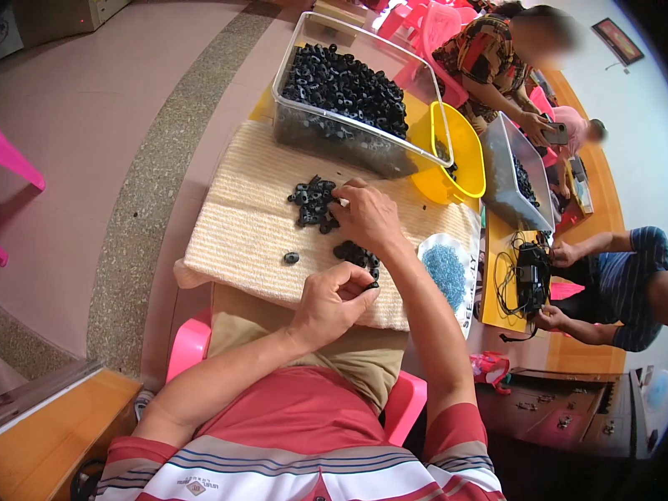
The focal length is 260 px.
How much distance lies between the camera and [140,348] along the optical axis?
0.636 metres

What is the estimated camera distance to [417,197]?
0.518 m

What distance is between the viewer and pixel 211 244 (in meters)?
0.349

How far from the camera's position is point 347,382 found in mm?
442

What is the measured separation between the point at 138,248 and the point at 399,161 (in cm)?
83.7

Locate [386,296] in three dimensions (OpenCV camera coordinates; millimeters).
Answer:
(94, 80, 448)

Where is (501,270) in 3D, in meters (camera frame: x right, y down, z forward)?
(0.494, 0.056, 0.638)

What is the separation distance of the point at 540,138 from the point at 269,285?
1.007 meters

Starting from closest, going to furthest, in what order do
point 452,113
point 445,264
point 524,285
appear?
1. point 445,264
2. point 452,113
3. point 524,285

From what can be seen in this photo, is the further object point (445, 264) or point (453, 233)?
point (453, 233)

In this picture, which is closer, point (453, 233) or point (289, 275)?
point (289, 275)

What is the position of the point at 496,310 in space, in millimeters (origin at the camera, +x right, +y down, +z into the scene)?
(466, 167, 611)

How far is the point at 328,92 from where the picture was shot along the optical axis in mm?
436

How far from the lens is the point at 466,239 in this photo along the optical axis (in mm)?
568

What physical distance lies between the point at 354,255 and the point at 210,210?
9.66 inches

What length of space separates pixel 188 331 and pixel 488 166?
0.815 m

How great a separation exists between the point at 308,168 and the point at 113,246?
759 mm

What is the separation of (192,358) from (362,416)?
25.8 centimetres

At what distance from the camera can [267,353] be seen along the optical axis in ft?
0.951

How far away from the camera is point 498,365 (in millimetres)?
1039

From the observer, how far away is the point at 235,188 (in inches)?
14.80

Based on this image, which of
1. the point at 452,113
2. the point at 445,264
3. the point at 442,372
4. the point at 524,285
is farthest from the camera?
the point at 524,285
